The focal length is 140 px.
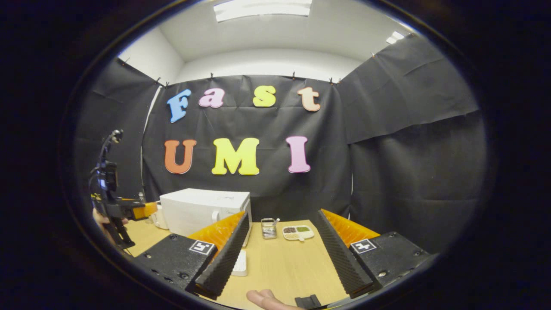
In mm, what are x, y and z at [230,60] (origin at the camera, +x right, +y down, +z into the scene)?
(-534, -1291, 1150)

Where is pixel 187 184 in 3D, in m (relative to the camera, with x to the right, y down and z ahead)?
(-0.679, 0.230, 0.881)

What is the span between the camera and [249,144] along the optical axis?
3.313 feet

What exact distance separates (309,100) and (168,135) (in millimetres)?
1247

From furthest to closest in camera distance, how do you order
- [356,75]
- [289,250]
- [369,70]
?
[356,75], [369,70], [289,250]

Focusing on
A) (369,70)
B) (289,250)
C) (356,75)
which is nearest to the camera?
(289,250)

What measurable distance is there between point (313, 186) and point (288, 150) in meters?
0.365

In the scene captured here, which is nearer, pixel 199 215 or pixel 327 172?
pixel 199 215

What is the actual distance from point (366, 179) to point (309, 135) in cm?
57.3

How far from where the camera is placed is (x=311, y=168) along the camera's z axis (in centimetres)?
102.1

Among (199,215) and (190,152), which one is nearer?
(199,215)

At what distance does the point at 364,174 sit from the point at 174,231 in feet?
4.115

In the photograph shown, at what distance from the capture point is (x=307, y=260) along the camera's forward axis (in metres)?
0.397

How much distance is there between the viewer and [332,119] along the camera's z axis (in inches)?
42.24

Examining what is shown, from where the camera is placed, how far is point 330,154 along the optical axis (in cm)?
102.8

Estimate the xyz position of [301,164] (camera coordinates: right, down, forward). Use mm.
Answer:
(185, 53, 1005)

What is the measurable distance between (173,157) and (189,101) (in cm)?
56.9

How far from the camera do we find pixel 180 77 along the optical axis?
101.3 centimetres

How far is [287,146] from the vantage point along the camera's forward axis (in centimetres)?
102.6

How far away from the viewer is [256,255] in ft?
1.461

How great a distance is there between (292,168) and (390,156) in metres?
0.685

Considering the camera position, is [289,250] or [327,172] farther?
[327,172]

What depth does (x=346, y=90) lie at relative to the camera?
984 mm
